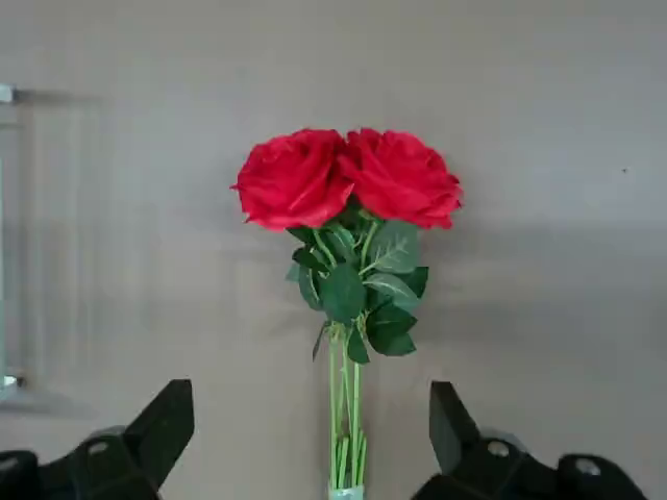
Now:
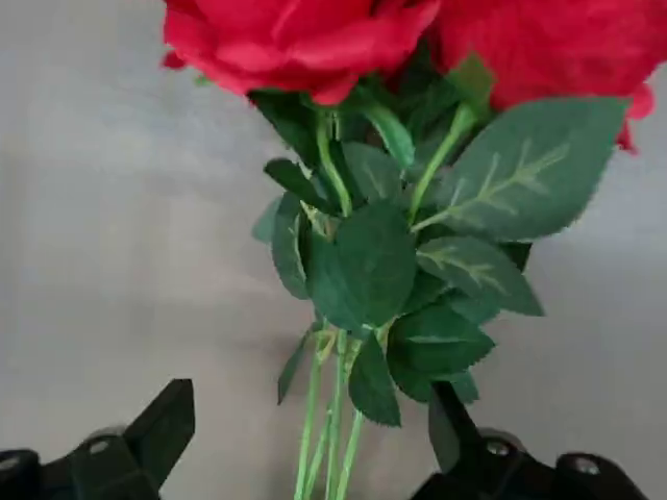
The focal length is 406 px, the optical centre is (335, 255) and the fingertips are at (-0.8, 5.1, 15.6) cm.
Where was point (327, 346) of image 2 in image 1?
[336, 334]
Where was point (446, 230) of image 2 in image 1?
[376, 270]
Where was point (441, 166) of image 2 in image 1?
[370, 243]
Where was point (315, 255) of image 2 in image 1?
[321, 288]
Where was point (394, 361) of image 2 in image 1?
[370, 335]
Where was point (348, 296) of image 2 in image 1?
[341, 306]
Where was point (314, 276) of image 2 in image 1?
[323, 298]
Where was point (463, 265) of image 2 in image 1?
[388, 285]
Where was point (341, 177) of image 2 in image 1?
[328, 249]
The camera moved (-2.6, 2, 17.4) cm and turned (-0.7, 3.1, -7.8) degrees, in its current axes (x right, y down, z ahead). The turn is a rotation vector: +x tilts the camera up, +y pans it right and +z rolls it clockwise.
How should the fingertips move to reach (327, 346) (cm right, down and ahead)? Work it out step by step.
In image 1: (336, 334)
Lens distortion: small
Without the rotation = (336, 334) rotated by (0.7, -3.1, 7.8) degrees = (304, 327)
Disparity in x = 304 - 327 = -23 px
Pixels from centre = 304 - 335 = -31 px
Depth = (focal length * move right - pixels from centre * move ahead) / disparity = (406 * (-2.6) - (-31) * 17.4) / (-23) = (-1055.6 - (-539.4)) / (-23) = -516.2 / (-23) = 22.4 cm
Right of the camera = (x - centre x) * depth / focal length = (327 - 335) * 22.4 / 406 = -0.4 cm
Down from the camera = (y - centre y) * depth / focal length = (346 - 255) * 22.4 / 406 = 5.0 cm
Offset = (right, down, depth) - fingertips = (-0.4, 5.0, 22.4) - (-0.8, 5.1, 15.6) = (0.4, -0.1, 6.8) cm
Between the fingers? no
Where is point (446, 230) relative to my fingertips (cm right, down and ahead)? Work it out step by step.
In image 1: (376, 270)
Lens distortion: small
Without the rotation = (376, 270) rotated by (0.7, -3.1, 7.8) degrees = (352, 269)
Disparity in x = 352 - 446 = -94 px
Pixels from centre = 352 - 335 = 17 px
Depth = (focal length * move right - pixels from centre * move ahead) / disparity = (406 * (-2.6) - 17 * 17.4) / (-94) = (-1055.6 - 295.8) / (-94) = -1351.4 / (-94) = 14.4 cm
Right of the camera = (x - centre x) * depth / focal length = (446 - 335) * 14.4 / 406 = 3.9 cm
Down from the camera = (y - centre y) * depth / focal length = (230 - 255) * 14.4 / 406 = -0.9 cm
Offset = (right, down, depth) - fingertips = (3.9, -0.9, 14.4) - (-0.8, 5.1, 15.6) = (4.7, -6.0, -1.2) cm
Between the fingers? no
